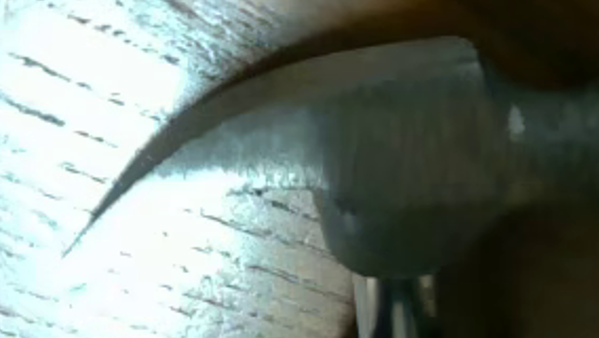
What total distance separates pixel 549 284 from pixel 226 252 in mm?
42

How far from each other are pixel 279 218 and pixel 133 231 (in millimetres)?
19

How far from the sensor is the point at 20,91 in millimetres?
84

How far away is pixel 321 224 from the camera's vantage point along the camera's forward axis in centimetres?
8.5

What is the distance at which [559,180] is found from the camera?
0.232 ft

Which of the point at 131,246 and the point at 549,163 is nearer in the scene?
the point at 549,163

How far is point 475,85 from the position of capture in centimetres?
6.8

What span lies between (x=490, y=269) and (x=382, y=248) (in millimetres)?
17

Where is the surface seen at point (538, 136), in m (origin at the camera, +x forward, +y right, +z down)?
(0.069, 0.025, -0.003)

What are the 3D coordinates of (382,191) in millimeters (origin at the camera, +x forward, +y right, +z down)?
(72, 9, 2)

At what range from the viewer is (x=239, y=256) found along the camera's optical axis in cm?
9.0

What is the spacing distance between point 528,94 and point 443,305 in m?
0.030

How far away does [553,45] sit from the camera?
0.070 m

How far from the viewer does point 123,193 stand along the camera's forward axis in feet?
0.284

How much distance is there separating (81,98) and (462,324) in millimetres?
54

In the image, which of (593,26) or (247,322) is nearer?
(593,26)

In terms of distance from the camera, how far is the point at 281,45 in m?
0.076

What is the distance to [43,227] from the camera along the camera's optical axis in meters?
0.092

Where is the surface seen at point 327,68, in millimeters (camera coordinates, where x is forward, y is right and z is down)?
(73, 3, -11)

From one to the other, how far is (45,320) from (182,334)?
19 millimetres
